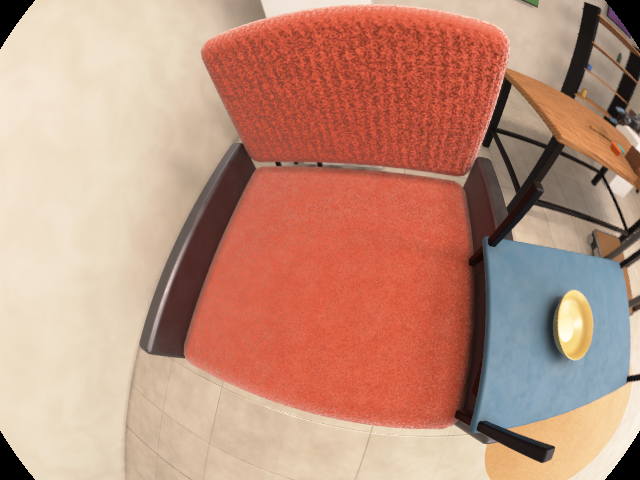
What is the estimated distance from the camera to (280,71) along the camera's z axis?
0.496 meters

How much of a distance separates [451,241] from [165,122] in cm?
188.4

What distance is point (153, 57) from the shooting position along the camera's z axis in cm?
88.9

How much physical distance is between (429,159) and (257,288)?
27.13 inches

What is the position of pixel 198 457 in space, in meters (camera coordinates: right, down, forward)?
(-0.750, 1.342, 0.764)

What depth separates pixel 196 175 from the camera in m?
1.686

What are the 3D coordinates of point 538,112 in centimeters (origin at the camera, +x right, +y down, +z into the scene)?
(118.0, -68.8, 65.0)

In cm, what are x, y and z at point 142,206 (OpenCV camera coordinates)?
(-123.2, -23.3, 120.7)

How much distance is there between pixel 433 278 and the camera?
1.863ft

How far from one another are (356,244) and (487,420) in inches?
23.28

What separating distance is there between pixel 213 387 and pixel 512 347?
4.561 feet

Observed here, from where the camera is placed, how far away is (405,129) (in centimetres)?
58.4

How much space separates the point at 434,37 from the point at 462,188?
54.3 centimetres

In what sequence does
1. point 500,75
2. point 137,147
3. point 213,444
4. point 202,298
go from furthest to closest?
point 137,147 > point 213,444 > point 202,298 > point 500,75

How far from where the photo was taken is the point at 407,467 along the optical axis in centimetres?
64.8

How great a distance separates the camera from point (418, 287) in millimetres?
565

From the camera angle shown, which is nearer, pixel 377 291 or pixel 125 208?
pixel 377 291

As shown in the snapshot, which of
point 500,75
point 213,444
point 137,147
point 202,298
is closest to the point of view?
point 500,75

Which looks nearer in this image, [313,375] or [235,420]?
[313,375]

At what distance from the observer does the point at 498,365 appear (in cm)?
32.2

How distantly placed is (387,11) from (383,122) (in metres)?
0.332

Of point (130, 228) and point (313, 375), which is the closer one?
point (313, 375)

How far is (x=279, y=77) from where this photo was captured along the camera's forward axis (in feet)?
1.687
